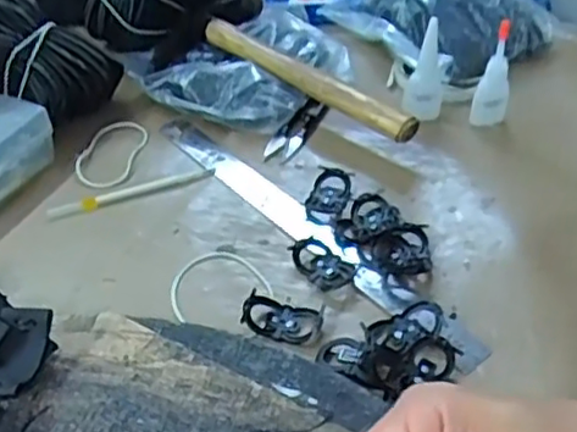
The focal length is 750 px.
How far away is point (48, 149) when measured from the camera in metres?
0.54

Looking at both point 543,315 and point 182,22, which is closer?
point 543,315

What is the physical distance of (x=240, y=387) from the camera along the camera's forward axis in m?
0.39

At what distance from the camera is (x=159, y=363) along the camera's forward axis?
404 mm

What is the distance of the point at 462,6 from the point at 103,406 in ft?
1.44

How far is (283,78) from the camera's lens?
58.2 cm

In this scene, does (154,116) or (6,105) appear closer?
(6,105)

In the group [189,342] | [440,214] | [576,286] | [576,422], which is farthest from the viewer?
[440,214]

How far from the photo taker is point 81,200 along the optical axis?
0.52 metres

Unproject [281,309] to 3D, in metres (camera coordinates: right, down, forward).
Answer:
(-0.004, 0.056, 0.452)

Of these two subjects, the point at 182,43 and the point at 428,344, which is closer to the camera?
the point at 428,344

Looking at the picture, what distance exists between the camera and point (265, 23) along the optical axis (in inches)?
24.99

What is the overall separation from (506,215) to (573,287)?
72 millimetres

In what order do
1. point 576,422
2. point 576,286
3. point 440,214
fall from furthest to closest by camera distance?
point 440,214 > point 576,286 > point 576,422

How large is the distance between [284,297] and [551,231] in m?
0.19

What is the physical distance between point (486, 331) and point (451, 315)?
0.94 inches

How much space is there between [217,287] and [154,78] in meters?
0.20

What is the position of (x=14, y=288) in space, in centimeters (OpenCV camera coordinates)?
(-16.8, 4.5, 47.0)

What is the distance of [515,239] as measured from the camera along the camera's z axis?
49.5 centimetres

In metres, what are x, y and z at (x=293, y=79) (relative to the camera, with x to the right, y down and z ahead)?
(0.004, -0.103, 0.577)

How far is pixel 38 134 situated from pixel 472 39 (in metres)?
0.35

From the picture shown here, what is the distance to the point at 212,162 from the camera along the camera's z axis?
1.824ft

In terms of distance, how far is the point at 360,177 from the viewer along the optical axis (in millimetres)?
536
